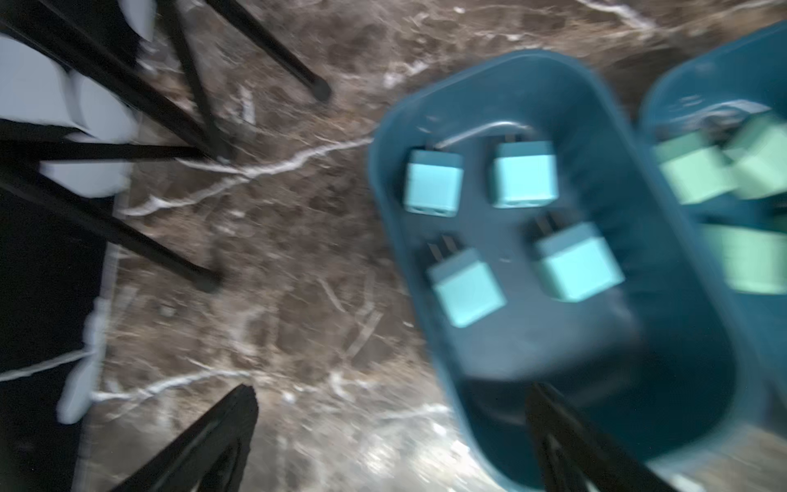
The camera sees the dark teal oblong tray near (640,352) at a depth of 8.0 inches.
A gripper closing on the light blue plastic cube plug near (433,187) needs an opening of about 1.7 inches.
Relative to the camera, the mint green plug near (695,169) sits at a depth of 7.9 inches.
